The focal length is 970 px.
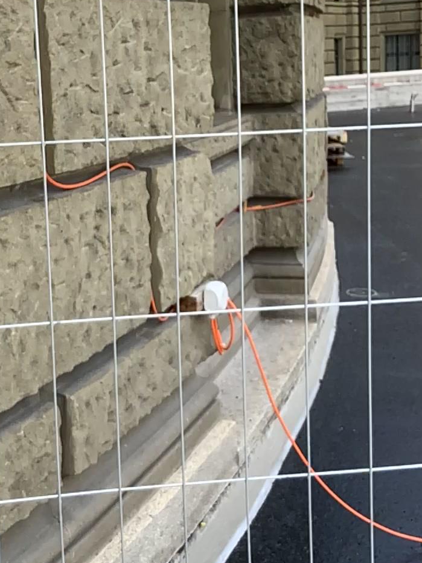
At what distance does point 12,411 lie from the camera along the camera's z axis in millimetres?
2278

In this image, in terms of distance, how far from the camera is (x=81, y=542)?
2.63 metres

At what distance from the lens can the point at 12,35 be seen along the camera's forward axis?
7.15ft

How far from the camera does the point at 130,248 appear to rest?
2806 mm

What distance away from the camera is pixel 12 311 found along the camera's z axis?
2232 millimetres

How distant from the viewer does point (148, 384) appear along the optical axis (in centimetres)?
301

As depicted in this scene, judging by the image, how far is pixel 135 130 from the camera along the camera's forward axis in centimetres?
279

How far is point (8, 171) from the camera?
7.23 ft

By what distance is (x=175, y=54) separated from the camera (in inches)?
119
